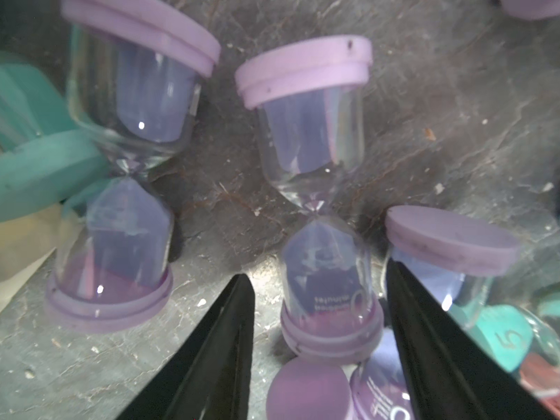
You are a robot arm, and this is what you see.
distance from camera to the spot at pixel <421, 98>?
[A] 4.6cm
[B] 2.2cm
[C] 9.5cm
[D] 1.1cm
[C] 9.5cm
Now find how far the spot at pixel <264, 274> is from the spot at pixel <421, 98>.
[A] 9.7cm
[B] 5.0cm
[A] 9.7cm
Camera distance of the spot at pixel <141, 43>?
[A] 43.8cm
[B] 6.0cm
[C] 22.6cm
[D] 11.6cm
[B] 6.0cm
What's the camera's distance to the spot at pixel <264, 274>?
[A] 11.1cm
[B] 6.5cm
[A] 11.1cm
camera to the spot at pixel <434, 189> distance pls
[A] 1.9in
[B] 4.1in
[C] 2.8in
[B] 4.1in
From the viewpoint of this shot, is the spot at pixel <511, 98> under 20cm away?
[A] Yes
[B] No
[A] Yes
